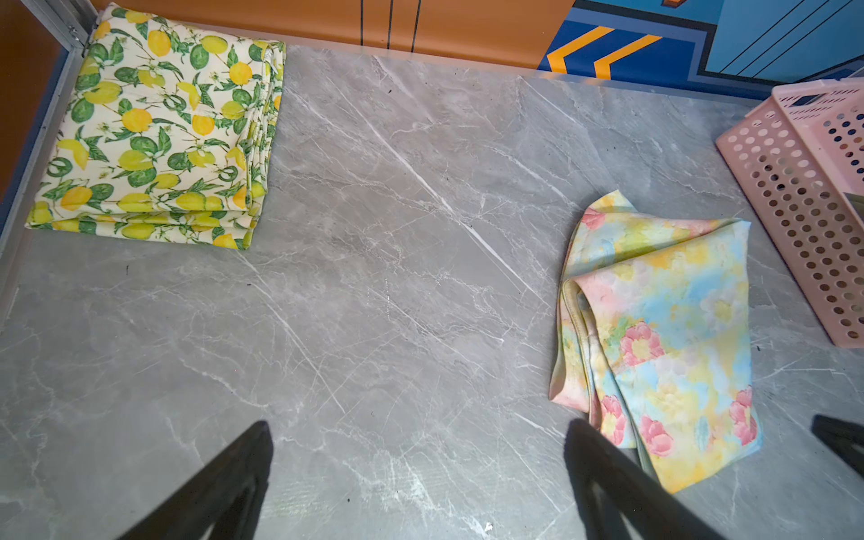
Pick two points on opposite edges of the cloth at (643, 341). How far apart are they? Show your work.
True size ≈ 21.6 cm
Opposite edges: (558, 333), (749, 352)
Size in the image = sqrt((749 - 558)^2 + (352 - 333)^2) = 192 px
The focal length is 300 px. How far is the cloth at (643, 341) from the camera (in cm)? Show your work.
Depth = focal length * true size / size in the image = 300 * 21.6 / 192 = 33.8 cm
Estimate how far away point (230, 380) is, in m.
0.262
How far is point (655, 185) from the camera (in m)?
0.427
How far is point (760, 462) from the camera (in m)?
0.333
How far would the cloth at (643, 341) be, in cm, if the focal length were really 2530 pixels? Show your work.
Depth = focal length * true size / size in the image = 2530 * 21.6 / 192 = 284.6 cm
